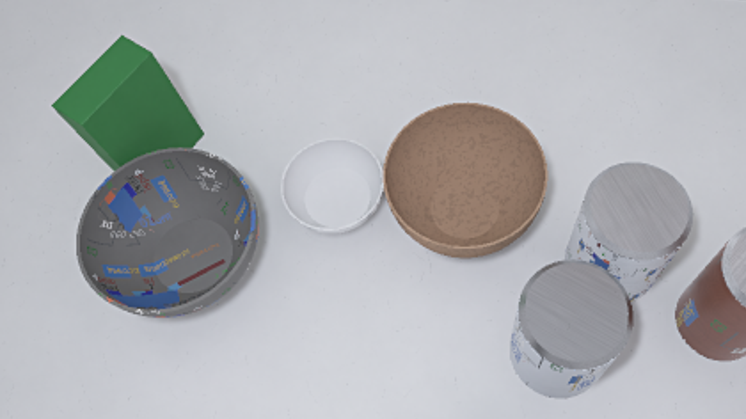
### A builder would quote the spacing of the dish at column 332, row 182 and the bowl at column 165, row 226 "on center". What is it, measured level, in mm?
130

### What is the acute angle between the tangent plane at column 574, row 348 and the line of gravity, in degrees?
90

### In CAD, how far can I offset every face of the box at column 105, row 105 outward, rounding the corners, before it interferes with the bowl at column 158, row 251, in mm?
8

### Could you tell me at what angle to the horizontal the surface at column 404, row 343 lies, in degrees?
0

